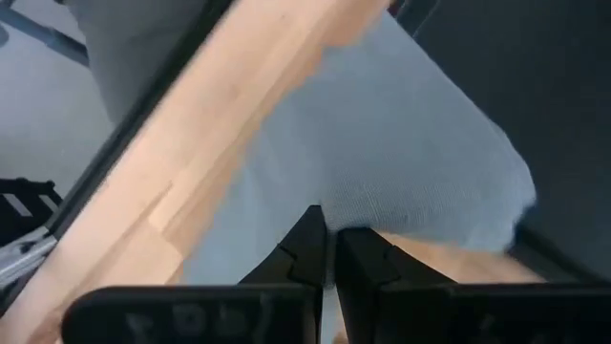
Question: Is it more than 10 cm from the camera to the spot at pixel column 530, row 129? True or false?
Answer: True.

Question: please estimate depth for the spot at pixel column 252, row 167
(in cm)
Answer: That's 23.1 cm.

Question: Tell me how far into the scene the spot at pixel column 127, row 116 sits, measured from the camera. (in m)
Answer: Its depth is about 0.318 m.

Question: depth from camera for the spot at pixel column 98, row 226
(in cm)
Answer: The camera is 27.9 cm from the spot at pixel column 98, row 226.

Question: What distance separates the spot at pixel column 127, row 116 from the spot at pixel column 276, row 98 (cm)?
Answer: Estimated: 17.3 cm.

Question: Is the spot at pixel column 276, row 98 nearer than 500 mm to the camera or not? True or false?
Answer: True.

